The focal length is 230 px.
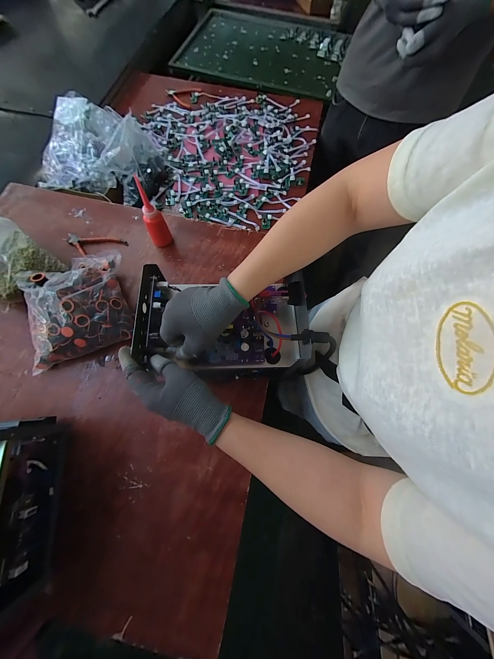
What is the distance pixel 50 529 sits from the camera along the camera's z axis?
14.59 inches

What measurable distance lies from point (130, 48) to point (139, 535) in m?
1.873

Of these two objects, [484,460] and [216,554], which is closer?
[484,460]

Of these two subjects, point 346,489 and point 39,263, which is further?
point 39,263

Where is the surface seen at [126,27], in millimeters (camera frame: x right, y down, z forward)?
(-561, -1403, 1082)

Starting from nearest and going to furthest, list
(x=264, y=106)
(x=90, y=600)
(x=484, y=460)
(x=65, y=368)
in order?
(x=484, y=460), (x=90, y=600), (x=65, y=368), (x=264, y=106)

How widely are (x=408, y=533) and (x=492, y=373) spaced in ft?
0.482

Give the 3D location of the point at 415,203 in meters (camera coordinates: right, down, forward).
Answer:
(0.159, -0.119, 0.220)

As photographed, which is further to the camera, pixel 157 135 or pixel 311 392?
pixel 157 135

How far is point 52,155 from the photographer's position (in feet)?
2.198

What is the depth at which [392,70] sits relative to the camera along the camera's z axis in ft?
1.981

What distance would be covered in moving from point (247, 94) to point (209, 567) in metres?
1.433

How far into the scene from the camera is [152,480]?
16.26 inches

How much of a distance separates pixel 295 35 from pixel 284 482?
1787 mm

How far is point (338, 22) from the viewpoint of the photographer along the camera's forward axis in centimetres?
118.4

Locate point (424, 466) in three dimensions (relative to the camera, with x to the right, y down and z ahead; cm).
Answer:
(14.0, 10.8, 18.3)

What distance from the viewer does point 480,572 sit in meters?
0.148

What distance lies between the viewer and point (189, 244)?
589 millimetres

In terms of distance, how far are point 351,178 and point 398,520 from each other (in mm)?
343

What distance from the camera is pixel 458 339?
17.1cm

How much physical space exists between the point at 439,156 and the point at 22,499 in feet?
2.186

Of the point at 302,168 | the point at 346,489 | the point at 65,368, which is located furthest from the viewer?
the point at 302,168

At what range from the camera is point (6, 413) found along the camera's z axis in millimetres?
450
